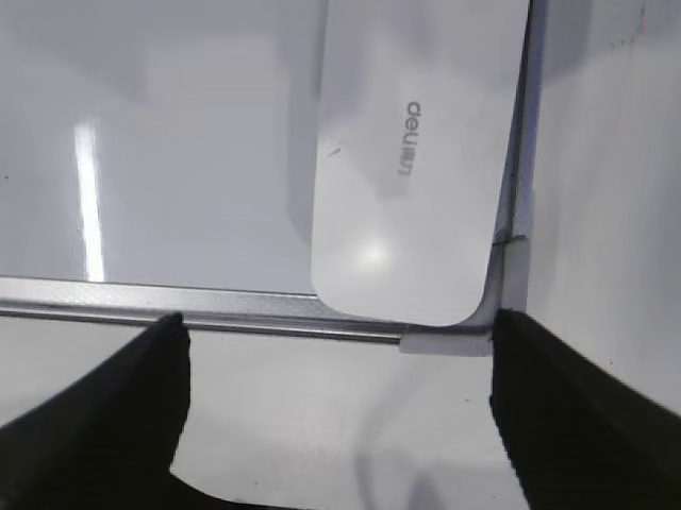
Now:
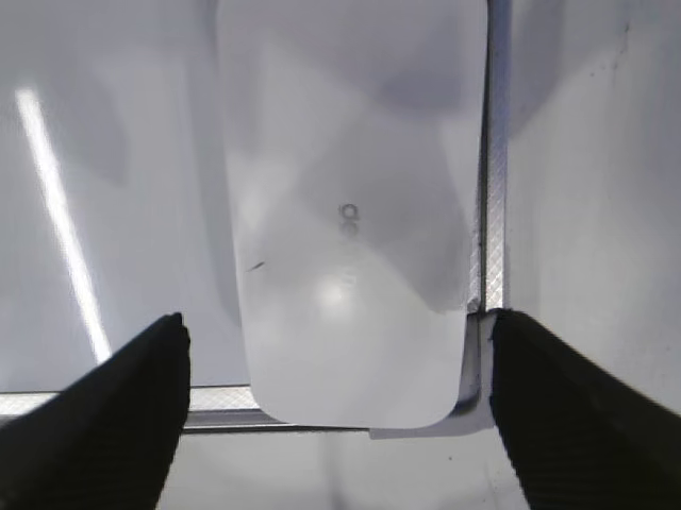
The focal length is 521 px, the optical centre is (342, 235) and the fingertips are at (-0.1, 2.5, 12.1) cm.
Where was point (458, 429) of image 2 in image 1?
[477, 349]
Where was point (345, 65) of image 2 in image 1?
out of view
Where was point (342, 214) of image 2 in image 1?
[408, 110]
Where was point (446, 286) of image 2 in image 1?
[481, 198]
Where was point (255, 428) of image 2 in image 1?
[305, 333]
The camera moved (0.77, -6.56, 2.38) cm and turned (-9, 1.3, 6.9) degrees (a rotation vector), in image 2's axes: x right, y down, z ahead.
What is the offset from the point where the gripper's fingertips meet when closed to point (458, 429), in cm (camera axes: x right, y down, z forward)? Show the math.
Match in image 1: (477, 349)
Lens distortion: small
With the camera's turn undone = (477, 349) rotated by (9, -1.3, -6.9) degrees = (470, 249)
Disparity in y = 249 − 429 = -180 px
Pixels from centre = 249 − 235 = 14 px
Depth = (focal length × move down − pixels from centre × move ahead) ÷ disparity = (521 × (-6.56) − 14 × 2.38) ÷ (-180) = (-3417.76 − 33.32) ÷ (-180) = -3451.08 ÷ (-180) = 19.2 cm
Right of the camera = (x − centre x) × depth ÷ focal length = (458 − 342) × 19.2 ÷ 521 = 4.3 cm
Down from the camera = (y − centre y) × depth ÷ focal length = (429 − 235) × 19.2 ÷ 521 = 7.1 cm
From the fingertips = (right, down, depth) − fingertips = (4.3, 7.1, 19.2) − (-0.1, 2.5, 12.1) = (4.4, 4.6, 7.1) cm
Between the fingers? no
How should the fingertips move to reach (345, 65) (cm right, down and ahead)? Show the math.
Match in image 1: out of view, so can't triangulate
Estimated depth ≈ 12.7 cm
Right of the camera = (x − centre x) × depth ÷ focal length = (345 − 342) × 12.7 ÷ 521 = 0.1 cm
Down from the camera = (y − centre y) × depth ÷ focal length = (65 − 235) × 12.7 ÷ 521 = -4.1 cm
From the fingertips = (right, down, depth) − fingertips = (0.1, -4.1, 12.7) − (-0.1, 2.5, 12.1) = (0.2, -6.6, 0.6) cm
Between the fingers? no
